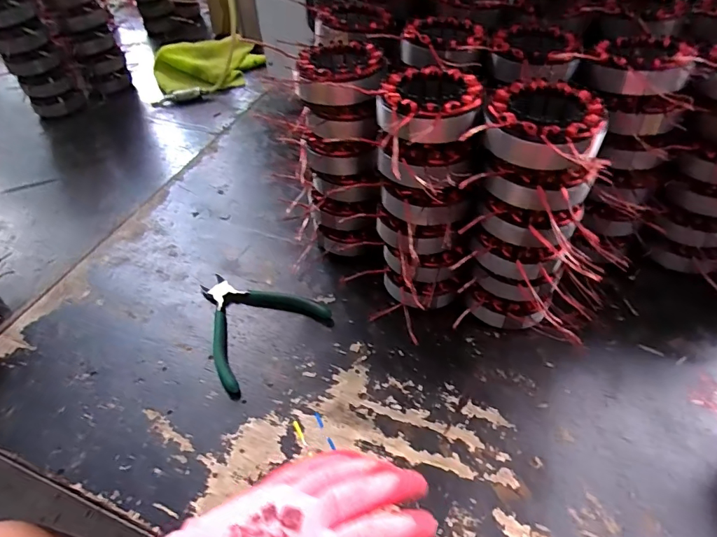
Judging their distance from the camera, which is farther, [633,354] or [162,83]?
[162,83]

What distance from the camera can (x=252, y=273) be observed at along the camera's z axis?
1.755ft

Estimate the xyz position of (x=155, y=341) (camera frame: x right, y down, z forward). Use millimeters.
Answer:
(-216, 78, 464)

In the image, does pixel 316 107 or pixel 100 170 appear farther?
pixel 100 170

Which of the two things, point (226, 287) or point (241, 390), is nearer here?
point (241, 390)

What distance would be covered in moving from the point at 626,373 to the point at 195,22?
1137 mm

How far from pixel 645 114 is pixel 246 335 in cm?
44.4

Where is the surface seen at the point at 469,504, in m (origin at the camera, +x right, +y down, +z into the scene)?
(0.088, 0.189, 0.359)

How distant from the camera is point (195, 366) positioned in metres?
0.444

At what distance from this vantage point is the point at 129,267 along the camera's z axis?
528 mm

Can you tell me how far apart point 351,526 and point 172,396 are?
24.4cm

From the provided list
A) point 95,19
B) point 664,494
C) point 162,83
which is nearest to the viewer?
point 664,494

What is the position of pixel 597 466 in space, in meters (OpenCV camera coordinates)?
(0.199, 0.166, 0.381)

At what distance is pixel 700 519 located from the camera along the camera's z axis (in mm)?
356

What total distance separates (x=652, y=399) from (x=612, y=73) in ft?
0.998

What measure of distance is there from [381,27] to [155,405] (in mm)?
452

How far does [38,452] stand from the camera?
378mm

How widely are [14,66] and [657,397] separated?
968mm

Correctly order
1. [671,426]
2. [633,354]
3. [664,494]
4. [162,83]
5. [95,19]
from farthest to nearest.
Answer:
[162,83] > [95,19] > [633,354] > [671,426] > [664,494]

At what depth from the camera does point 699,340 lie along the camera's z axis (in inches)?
18.64

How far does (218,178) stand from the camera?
2.132 feet

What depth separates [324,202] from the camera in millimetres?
502

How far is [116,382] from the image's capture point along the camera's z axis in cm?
43.1
